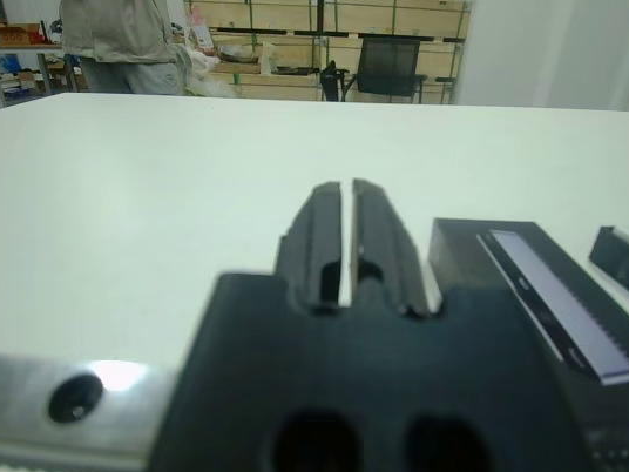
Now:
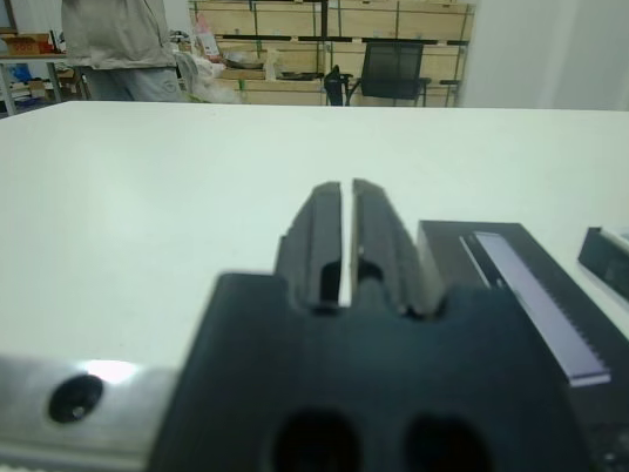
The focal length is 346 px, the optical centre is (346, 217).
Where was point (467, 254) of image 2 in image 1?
[486, 252]
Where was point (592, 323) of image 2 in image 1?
[615, 322]
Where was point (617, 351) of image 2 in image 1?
out of view
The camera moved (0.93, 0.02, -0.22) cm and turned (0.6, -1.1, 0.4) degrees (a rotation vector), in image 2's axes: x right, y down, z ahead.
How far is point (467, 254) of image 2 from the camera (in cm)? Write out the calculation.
Same point in image 1: (486, 252)
Lens distortion: small
With the camera's turn undone = (486, 252) rotated by (-0.6, 1.1, -0.4) degrees = (494, 255)
Shift in x = 494 − 467 = 27 px
Pixels from centre = 494 − 346 = 148 px
Depth = (focal length × move right − pixels from centre × move ahead) ÷ shift = (346 × 0.93 − 148 × (-0.22)) ÷ 27 = (321.78 − (-32.56)) ÷ 27 = 354.34 ÷ 27 = 13.1 cm
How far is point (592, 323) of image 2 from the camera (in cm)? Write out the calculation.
Same point in image 1: (615, 322)
Lens distortion: small
With the camera's turn undone = (615, 322) rotated by (-0.6, 1.1, -0.4) degrees = (627, 326)
Shift in x = 627 − 592 = 35 px
Pixels from centre = 627 − 346 = 281 px
Depth = (focal length × move right − pixels from centre × move ahead) ÷ shift = (346 × 0.93 − 281 × (-0.22)) ÷ 35 = (321.78 − (-61.82)) ÷ 35 = 383.6 ÷ 35 = 11.0 cm
